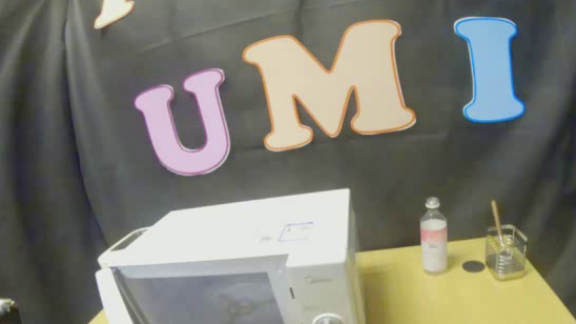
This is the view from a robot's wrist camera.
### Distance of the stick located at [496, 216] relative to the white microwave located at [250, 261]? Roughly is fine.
~23 inches

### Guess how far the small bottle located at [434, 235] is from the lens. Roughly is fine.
~26 inches

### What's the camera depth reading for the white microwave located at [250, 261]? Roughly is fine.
~18 inches

